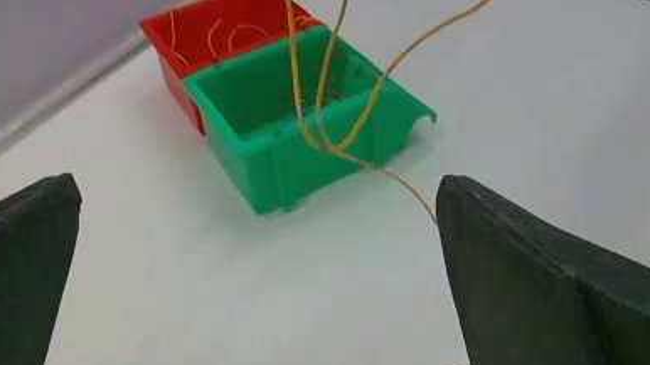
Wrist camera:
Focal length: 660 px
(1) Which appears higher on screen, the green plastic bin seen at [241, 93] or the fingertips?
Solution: In the photo, the green plastic bin seen at [241, 93] appears higher than the fingertips.
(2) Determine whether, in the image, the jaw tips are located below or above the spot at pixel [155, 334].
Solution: In the image, the jaw tips are above the spot at pixel [155, 334].
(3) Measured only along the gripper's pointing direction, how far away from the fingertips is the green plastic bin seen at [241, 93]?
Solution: That'd be 0.303 m.
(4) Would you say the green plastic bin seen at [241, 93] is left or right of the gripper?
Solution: Should be left.
